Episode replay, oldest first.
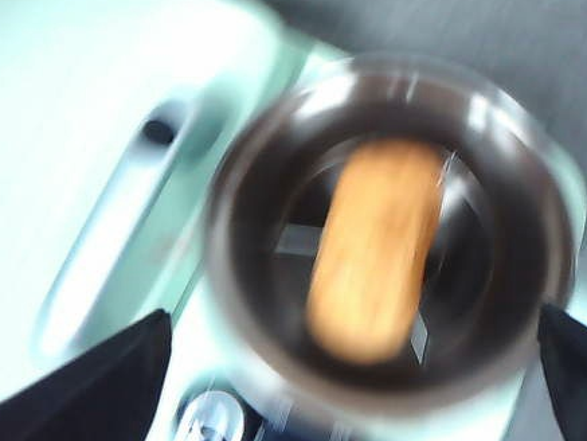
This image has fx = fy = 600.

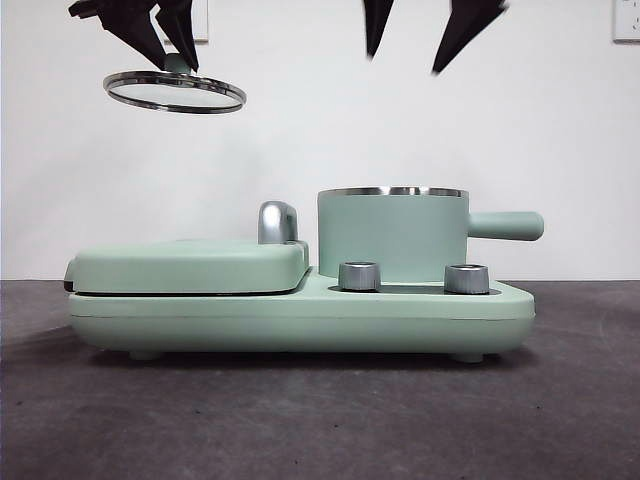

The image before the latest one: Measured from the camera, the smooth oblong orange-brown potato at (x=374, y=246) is 24.4 cm away.
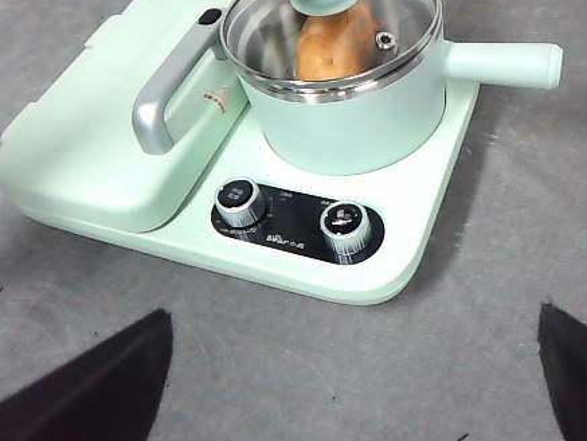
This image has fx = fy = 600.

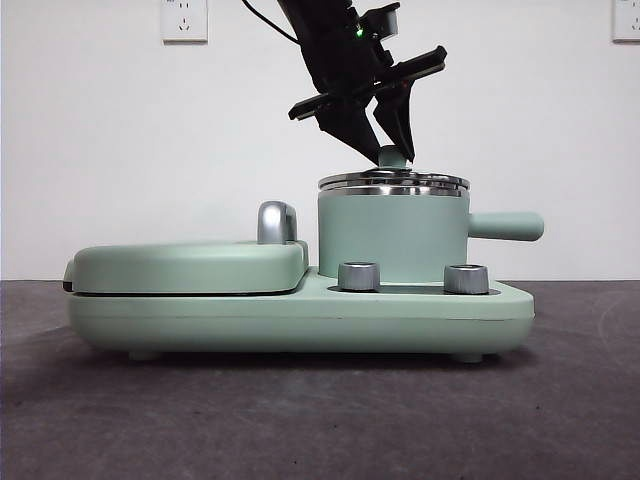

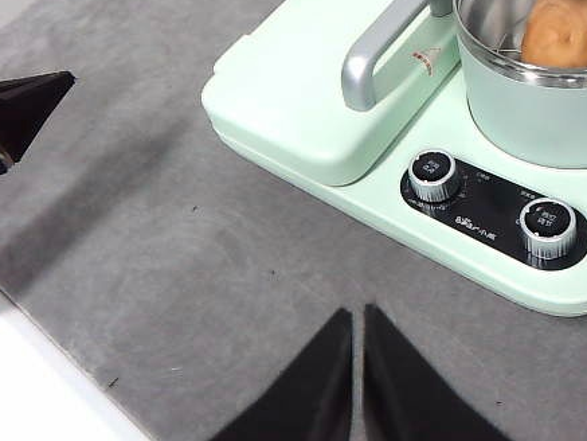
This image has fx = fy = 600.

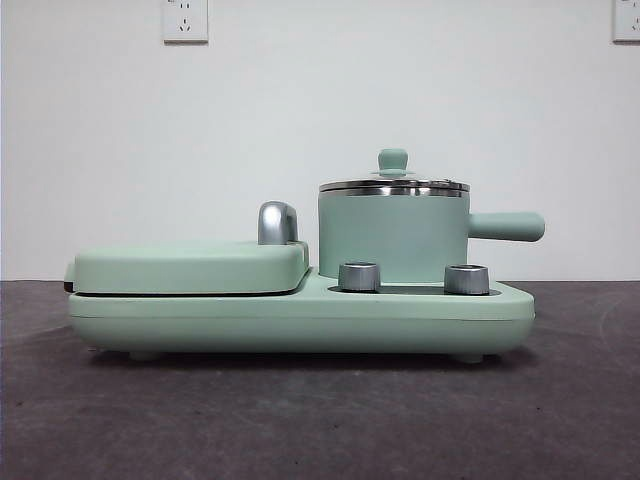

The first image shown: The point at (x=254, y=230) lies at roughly 27.0 cm from the camera.
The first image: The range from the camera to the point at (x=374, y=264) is 24.4 cm.
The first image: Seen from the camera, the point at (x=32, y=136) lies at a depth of 32.5 cm.
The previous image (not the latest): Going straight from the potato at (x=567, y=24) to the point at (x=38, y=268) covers 48.2 cm.
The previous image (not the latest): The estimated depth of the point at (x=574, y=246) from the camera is 35.6 cm.
